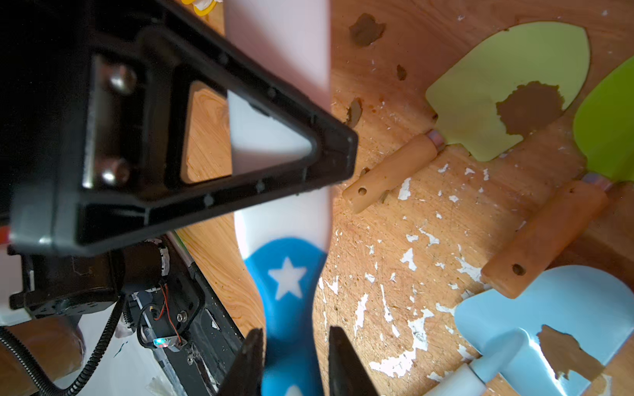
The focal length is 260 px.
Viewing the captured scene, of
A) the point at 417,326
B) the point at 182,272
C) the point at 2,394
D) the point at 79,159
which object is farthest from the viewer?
the point at 2,394

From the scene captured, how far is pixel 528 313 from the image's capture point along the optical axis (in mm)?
189

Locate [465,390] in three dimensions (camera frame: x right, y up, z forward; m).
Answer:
(0.103, -0.125, 0.191)

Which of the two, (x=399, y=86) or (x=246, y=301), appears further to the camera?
(x=246, y=301)

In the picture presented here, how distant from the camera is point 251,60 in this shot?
7.3 centimetres

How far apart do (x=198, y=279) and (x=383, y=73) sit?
31.9cm

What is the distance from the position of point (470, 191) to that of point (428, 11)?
15.4cm

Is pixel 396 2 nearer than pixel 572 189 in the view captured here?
No

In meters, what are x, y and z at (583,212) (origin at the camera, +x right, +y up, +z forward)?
(0.159, -0.008, 0.169)

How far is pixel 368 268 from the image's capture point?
242mm

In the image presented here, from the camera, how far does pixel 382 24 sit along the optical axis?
25.6 centimetres

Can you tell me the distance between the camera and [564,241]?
6.69 inches

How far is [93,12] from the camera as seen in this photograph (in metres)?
0.06

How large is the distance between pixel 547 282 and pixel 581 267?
0.063 feet

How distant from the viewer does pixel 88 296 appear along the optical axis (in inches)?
9.85

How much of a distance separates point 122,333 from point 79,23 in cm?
46.7

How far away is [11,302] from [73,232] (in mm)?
265

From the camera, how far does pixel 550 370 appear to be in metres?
0.18

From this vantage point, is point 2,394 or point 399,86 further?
point 2,394

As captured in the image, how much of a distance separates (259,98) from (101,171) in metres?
0.05

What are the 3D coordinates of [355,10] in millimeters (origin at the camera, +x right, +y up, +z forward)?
(39, 181, 269)

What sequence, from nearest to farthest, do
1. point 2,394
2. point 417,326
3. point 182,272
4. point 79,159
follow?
point 79,159
point 417,326
point 182,272
point 2,394

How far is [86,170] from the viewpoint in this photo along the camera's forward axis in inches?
2.45
